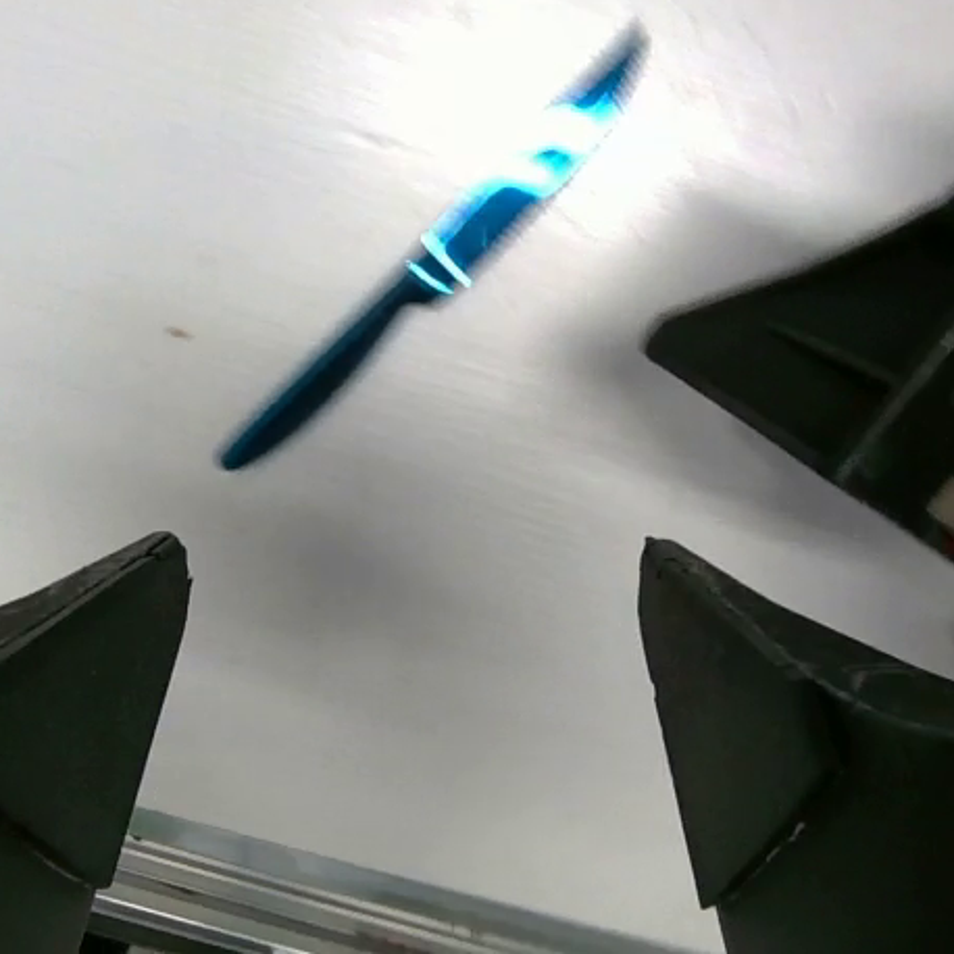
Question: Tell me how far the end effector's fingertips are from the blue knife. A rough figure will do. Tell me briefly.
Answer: 0.17 metres away.

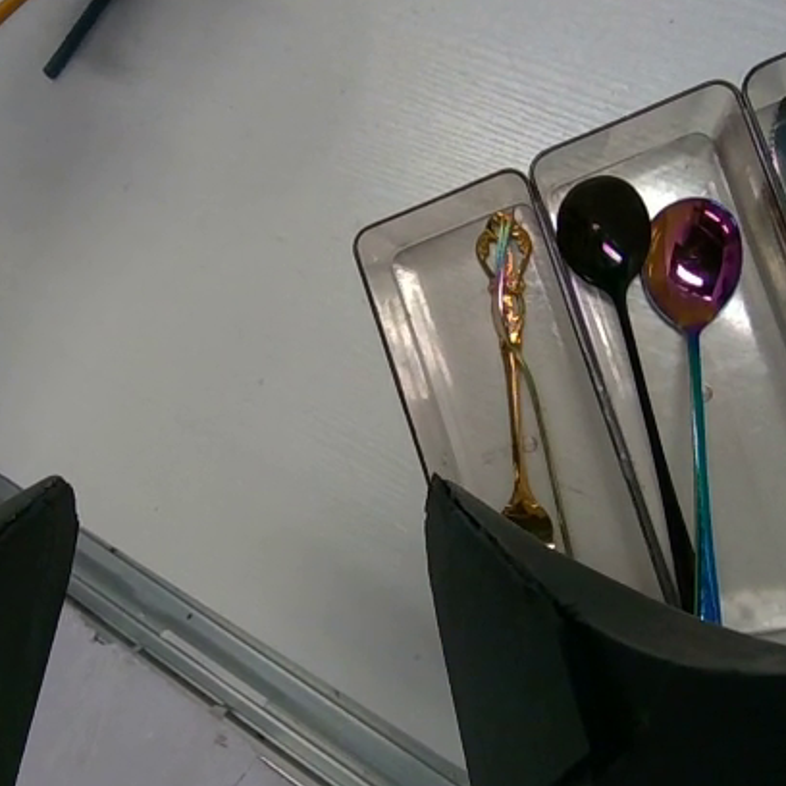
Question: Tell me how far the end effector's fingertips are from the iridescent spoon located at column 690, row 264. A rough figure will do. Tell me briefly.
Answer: 0.26 metres away.

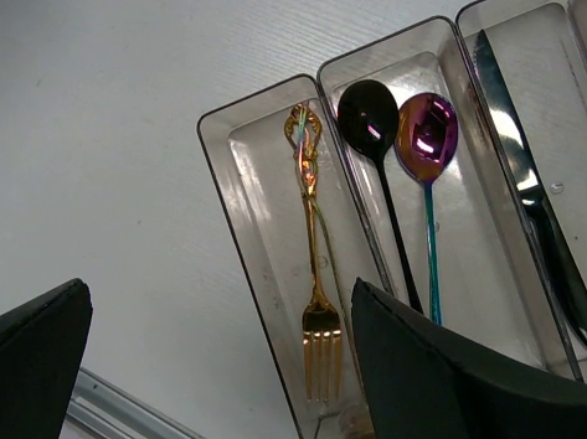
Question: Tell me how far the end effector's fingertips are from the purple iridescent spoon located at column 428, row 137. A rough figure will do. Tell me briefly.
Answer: 0.22 metres away.

